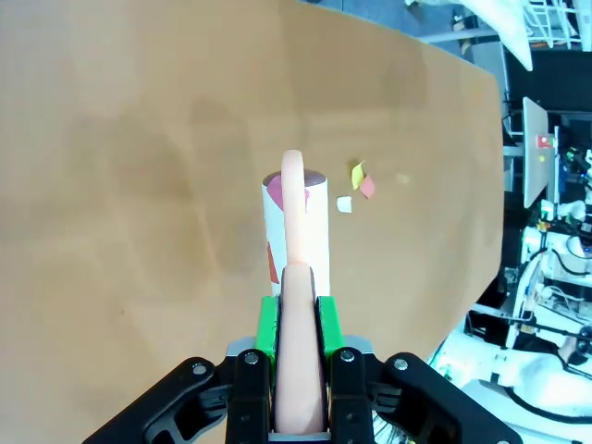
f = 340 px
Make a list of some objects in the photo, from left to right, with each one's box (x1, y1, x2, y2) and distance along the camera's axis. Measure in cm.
- white cylindrical container: [262, 169, 330, 296], 19.7 cm
- pink paper piece: [266, 175, 310, 212], 19.6 cm
- white paper piece: [337, 196, 352, 214], 37.1 cm
- yellow paper piece: [352, 161, 364, 190], 38.0 cm
- pink paper piece: [360, 175, 376, 199], 39.7 cm

